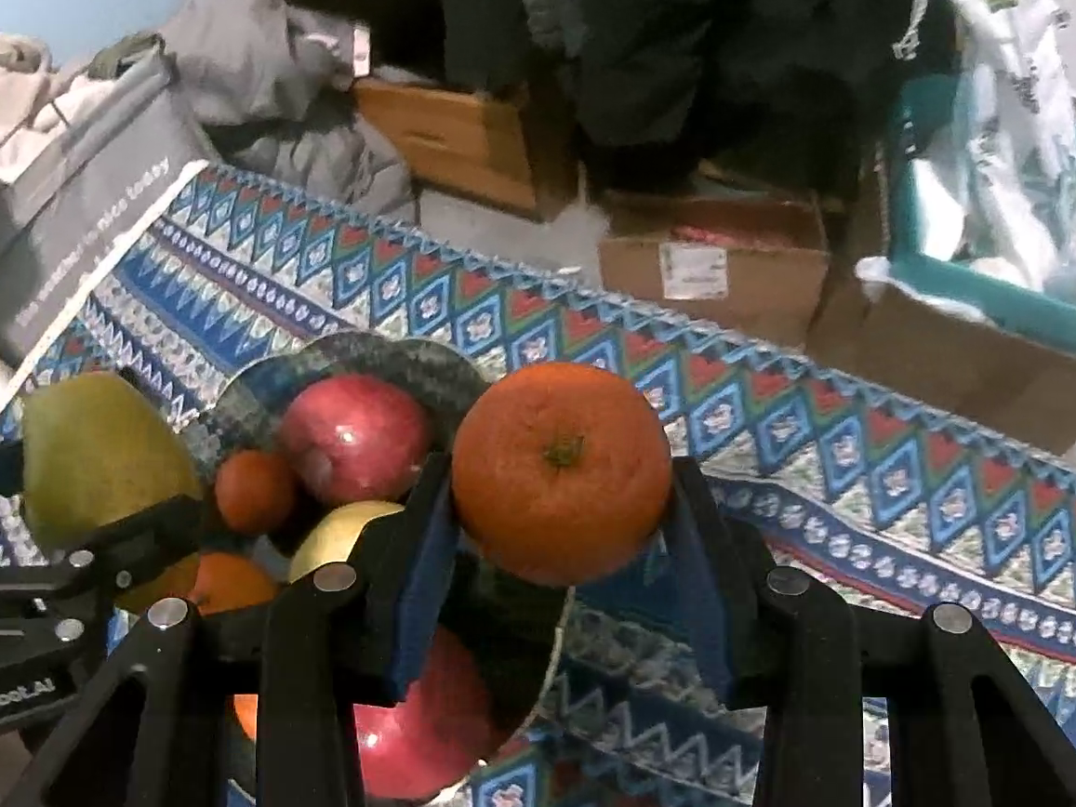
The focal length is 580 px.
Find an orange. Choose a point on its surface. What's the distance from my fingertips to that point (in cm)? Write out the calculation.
Where the fingertips would meet: at (564, 486), depth ≈ 12.9 cm
Orange: at (561, 471), depth ≈ 9.7 cm
Forward = object depth − fingertip depth = 9.7 − 12.9 = -3.2 cm
Right of the fingertips ≈ -0.1 cm
Down from the fingertips ≈ -1.2 cm
Distance = √(forward² + right² + down²) = √((-3.2)² + (-0.1)² + (-1.2)²) = 3.4 cm
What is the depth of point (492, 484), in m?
0.099
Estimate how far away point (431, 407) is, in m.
0.286
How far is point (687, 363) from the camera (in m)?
0.294
